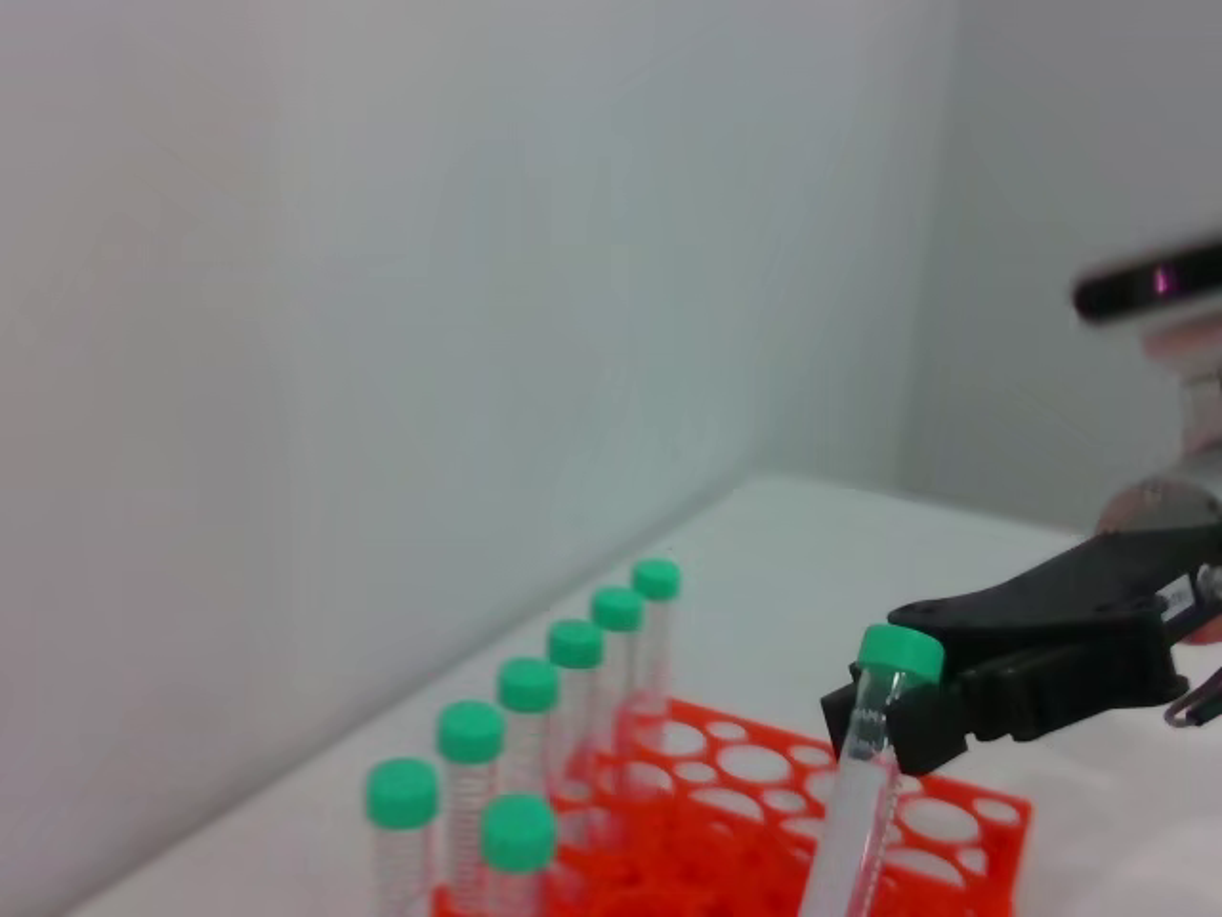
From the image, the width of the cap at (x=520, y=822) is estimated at 0.019m.
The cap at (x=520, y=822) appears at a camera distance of 0.316m.
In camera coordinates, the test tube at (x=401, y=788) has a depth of 0.332m.
